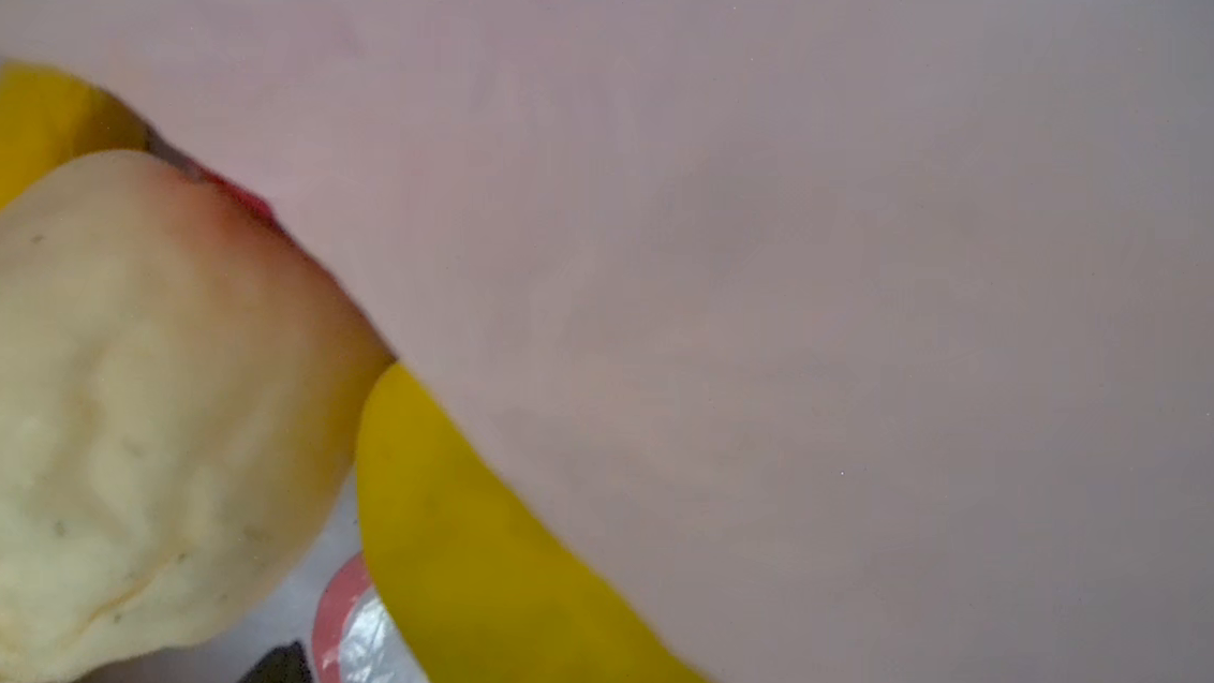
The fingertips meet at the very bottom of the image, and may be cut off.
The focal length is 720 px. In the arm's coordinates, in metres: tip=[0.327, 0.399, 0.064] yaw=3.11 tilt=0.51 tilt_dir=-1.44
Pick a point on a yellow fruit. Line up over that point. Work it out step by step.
Yellow fruit: at (529, 642)
Going straight down, the gripper lands at: (614, 544)
Gap right in the image ~ -0.007 m
Gap up in the image ~ 0.005 m, ignoring height (the point only appears below the landing spot because of the viewpoint)
Image right, in the arm's axes = (cos(yaw), sin(yaw)) = (cos(3.11), sin(3.11)) = (-1.000, 0.032)
Image up, in the arm's axes = (-sin(yaw), cos(yaw)) = (-0.032, -1.000)
Move = gap right * image right + gap up * image up = -0.007 * (-1.000, 0.032) + 0.005 * (-0.032, -1.000) = (0.007, -0.005) m
Goal = tip + move = (0.327, 0.399) + (0.007, -0.005) = (0.334, 0.394) m
Distance to move = sqrt(0.007**2 + (-0.005)**2) = 0.009 m
Lined up before the move (within 0.02 m)? 0.009 < 0.02, so yes
